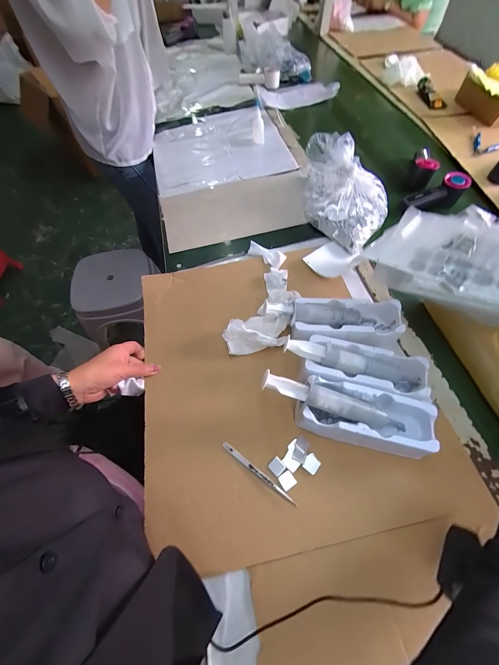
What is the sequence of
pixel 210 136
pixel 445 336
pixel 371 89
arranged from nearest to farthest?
pixel 445 336
pixel 210 136
pixel 371 89

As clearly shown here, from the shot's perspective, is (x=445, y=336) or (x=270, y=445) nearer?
(x=270, y=445)

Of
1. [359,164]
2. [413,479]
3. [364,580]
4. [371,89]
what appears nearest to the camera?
[364,580]

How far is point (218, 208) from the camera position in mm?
707

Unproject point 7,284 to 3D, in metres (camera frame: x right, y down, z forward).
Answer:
(-1.356, -0.268, 1.487)

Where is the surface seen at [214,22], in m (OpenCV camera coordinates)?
(-0.181, -1.600, 1.366)

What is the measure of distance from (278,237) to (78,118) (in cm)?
58.6

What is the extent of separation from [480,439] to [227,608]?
16.71 inches

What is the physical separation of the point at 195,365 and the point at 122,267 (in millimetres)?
683

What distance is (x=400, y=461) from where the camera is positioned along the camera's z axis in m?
0.382

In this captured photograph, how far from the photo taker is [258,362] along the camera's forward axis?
18.74 inches

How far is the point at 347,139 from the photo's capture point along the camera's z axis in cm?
60.6

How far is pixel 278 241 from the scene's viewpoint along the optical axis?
62.9 cm

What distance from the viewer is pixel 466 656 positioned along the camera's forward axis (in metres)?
0.194

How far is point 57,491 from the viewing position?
8.43 inches

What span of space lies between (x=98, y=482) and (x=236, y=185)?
2.410 feet

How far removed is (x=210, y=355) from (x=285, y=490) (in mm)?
247

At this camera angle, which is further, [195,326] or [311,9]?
[311,9]

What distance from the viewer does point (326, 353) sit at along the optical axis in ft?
1.349

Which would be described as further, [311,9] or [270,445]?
[311,9]

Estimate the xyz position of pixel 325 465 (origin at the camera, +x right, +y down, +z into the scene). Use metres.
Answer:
(0.111, 0.194, 0.387)

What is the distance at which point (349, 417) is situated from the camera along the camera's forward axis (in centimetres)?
37.7

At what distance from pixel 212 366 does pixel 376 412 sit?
27.6cm
